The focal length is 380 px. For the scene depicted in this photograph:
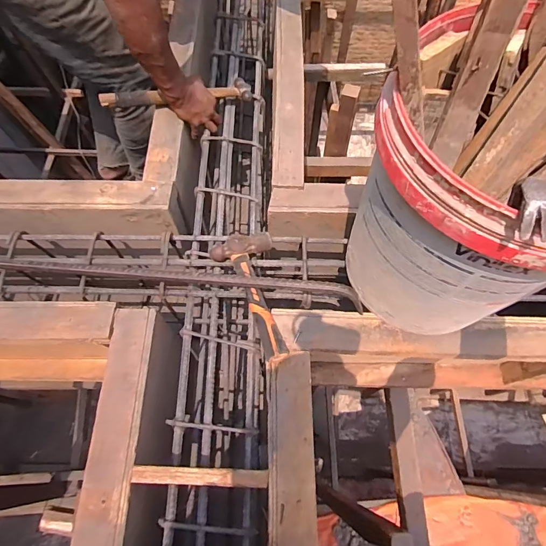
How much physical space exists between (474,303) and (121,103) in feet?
2.64

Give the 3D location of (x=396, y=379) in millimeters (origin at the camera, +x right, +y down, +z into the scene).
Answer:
(321, 277, 973)

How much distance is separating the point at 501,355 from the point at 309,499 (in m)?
0.39

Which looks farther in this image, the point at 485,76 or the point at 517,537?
the point at 517,537

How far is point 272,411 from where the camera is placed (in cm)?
59.1

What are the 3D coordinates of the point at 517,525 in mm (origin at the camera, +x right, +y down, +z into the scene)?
(1118, 1155, 1718)

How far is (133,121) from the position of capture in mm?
1004

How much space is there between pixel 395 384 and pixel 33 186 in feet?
3.15

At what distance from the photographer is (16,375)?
3.306 ft

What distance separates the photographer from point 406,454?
3.026 feet

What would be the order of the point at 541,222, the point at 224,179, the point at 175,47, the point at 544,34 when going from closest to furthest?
1. the point at 541,222
2. the point at 544,34
3. the point at 224,179
4. the point at 175,47

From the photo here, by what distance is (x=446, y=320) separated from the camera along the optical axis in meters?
0.55

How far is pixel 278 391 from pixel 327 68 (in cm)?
138.1

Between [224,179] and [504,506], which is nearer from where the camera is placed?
[224,179]

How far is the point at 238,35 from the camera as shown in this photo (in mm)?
1038

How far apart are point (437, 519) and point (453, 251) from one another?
1.83m

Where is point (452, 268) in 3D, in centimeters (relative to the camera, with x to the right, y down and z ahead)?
(20.1, -0.5, 41.9)

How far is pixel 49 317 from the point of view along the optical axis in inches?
26.15

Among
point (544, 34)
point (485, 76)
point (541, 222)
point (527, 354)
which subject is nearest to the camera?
point (541, 222)

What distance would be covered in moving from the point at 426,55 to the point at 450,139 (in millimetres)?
98

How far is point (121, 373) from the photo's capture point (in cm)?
61.2

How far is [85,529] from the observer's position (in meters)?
0.52

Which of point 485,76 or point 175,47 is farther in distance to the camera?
point 175,47
